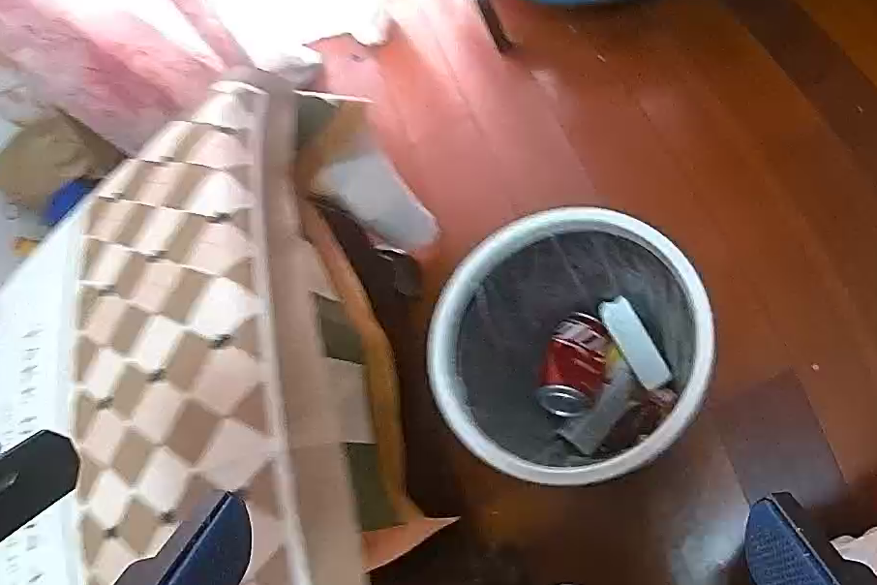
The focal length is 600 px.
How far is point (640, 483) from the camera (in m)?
0.717
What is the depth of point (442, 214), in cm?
94.2
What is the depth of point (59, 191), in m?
1.122
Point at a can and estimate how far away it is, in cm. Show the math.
Location: (579, 343)
Endpoints: (563, 418), (586, 314)
Apparent size = sqrt((586 - 563)^2 + (418 - 314)^2) = 107 px
Physical size ≈ 12.4 cm
Depth = focal length * physical size / apparent size = 600 * 12.4 / 107 = 69.5 cm
